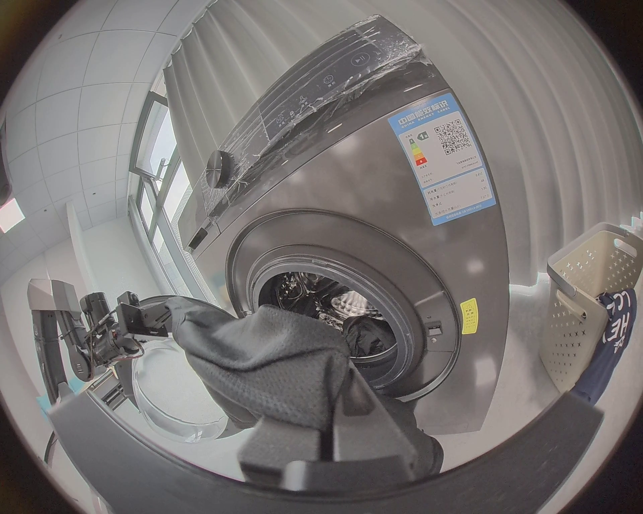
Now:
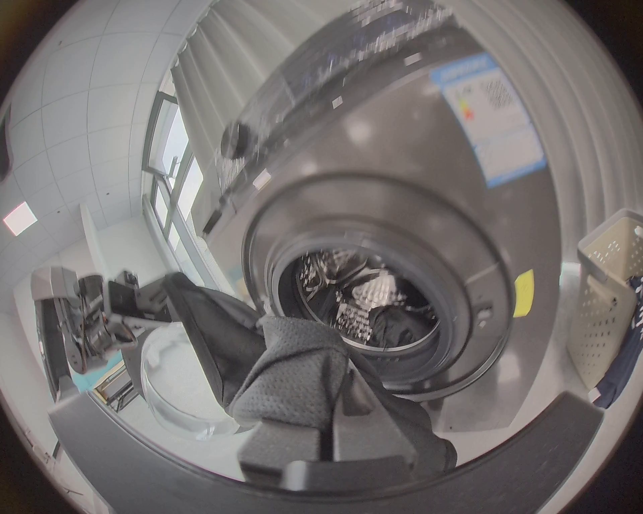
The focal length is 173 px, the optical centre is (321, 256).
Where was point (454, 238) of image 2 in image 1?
[404, 268]
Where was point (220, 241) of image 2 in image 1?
[205, 256]
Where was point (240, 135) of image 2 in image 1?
[223, 165]
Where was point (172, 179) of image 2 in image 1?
[159, 181]
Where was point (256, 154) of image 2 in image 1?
[237, 185]
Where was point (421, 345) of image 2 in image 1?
[387, 355]
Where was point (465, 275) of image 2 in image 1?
[415, 299]
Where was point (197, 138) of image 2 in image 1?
[185, 143]
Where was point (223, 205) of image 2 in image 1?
[208, 226]
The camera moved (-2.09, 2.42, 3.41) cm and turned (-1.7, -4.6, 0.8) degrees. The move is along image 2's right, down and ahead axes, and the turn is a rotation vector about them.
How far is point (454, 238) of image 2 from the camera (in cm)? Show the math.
In image 1: (404, 268)
Lens distortion: too large to triangulate
Estimated depth ≈ 14.3 cm
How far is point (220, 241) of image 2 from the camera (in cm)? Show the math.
In image 1: (205, 256)
Lens distortion: too large to triangulate
Estimated depth ≈ 34.7 cm
